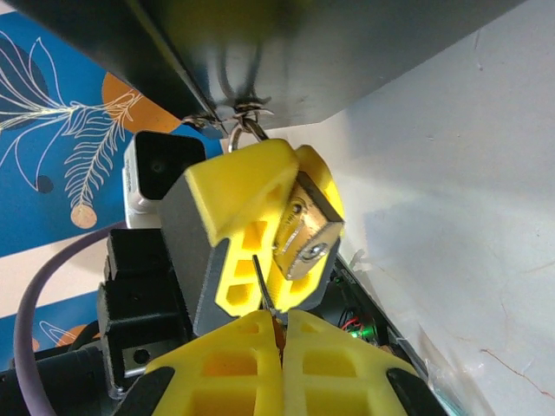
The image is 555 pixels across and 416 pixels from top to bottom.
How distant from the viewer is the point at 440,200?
6.42 inches

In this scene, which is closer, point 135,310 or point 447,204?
point 135,310

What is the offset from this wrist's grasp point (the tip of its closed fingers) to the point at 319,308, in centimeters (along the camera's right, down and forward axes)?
(5.0, 8.4, 30.6)

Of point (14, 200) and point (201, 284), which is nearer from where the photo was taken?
point (201, 284)

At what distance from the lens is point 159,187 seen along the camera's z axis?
17.8cm

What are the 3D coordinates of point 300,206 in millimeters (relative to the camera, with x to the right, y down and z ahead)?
(8, 0, 110)

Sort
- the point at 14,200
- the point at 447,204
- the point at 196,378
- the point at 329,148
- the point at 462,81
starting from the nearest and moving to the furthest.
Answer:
1. the point at 196,378
2. the point at 462,81
3. the point at 447,204
4. the point at 329,148
5. the point at 14,200

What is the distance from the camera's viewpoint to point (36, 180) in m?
0.67

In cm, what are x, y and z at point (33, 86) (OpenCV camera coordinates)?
(-45.1, -22.7, 62.8)

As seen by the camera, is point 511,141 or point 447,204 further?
point 447,204

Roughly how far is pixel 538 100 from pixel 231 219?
0.312ft

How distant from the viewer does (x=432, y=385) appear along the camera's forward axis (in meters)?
0.24

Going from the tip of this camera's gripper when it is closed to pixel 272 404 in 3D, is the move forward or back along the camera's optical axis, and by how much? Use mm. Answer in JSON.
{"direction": "back", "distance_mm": 39}

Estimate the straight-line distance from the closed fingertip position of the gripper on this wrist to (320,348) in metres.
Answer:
0.02

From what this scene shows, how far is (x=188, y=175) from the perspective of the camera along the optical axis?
0.12m

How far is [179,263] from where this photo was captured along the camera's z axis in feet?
0.41

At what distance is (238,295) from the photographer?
123mm

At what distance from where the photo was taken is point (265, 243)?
117mm

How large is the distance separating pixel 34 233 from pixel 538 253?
32.30 inches

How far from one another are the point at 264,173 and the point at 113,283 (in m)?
0.08

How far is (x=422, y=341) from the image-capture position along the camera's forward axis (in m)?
0.24

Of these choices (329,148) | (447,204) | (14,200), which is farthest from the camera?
(14,200)

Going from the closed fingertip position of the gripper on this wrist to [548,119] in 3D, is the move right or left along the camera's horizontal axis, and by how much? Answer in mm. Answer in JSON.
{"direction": "right", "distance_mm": 75}

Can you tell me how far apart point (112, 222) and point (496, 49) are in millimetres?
722

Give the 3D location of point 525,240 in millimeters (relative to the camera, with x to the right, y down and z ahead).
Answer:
(85, 11, 115)

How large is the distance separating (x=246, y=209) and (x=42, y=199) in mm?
731

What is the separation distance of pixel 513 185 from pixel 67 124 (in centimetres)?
73.5
